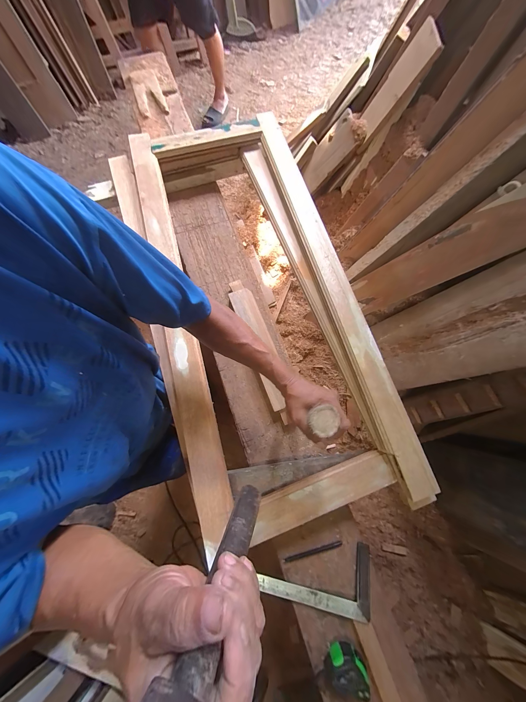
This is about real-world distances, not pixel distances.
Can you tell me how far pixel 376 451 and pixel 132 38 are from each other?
288.5 cm

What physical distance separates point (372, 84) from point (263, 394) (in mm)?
1501

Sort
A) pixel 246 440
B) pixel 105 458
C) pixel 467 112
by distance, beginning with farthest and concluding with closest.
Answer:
pixel 467 112 > pixel 246 440 > pixel 105 458

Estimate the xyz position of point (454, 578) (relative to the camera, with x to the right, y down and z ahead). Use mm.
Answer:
(768, 913, 901)

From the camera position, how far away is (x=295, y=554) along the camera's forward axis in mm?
515

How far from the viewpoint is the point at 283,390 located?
39.7cm

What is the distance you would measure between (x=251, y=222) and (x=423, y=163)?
93.2 centimetres

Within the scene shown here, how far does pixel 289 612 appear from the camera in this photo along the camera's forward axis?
1.068 meters

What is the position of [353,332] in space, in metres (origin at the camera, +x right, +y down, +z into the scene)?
(0.228, -0.047, 0.563)

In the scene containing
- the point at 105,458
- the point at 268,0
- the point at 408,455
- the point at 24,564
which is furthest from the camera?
the point at 268,0

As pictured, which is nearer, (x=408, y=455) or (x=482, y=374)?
(x=408, y=455)

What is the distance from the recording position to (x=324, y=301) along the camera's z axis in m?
0.594

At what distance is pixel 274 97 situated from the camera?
5.686ft

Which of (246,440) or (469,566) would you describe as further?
(469,566)

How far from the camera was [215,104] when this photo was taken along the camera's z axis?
5.316 feet

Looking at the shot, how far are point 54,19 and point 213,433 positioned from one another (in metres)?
2.611

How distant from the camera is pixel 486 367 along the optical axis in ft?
2.076

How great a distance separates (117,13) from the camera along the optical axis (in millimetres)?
1470

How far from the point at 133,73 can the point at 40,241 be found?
1.296 m

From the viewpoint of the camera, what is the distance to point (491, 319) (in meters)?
0.629

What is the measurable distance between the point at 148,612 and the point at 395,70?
1554 millimetres

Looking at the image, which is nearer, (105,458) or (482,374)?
(105,458)

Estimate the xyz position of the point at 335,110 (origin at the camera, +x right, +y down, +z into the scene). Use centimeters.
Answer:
(36.2, -120.7, 112.8)
